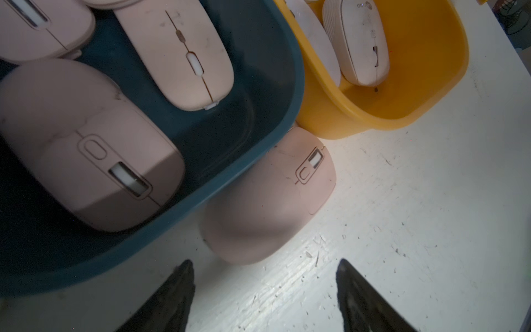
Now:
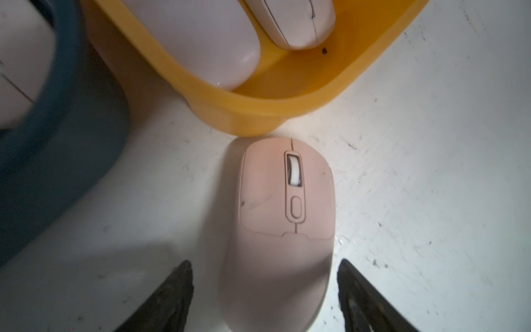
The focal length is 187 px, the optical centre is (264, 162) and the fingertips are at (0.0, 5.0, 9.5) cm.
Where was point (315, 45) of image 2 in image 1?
[374, 85]
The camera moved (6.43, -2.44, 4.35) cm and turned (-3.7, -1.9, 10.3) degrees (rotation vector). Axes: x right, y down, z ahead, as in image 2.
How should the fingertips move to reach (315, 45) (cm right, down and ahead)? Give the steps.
Same point in image 1: (374, 85)
Lens distortion: small
Without the rotation = (374, 85) rotated by (3.7, 1.9, -10.3) degrees = (369, 49)
Disparity in x = 369 - 315 = 54 px
Pixels from centre = 369 - 264 = 105 px
Depth = (focal length × move right - pixels from centre × move ahead) / disparity = (187 × 6.43 - 105 × 4.35) / 54 = (1202.41 - 456.75) / 54 = 745.66 / 54 = 13.8 cm
Right of the camera ≈ 3.8 cm
Down from the camera ≈ -8.1 cm
Offset = (right, down, depth) - fingertips = (3.8, -8.1, 13.8) - (0.0, 5.0, 9.5) = (3.8, -13.1, 4.3) cm
Would closing now pinch that exact spot? no
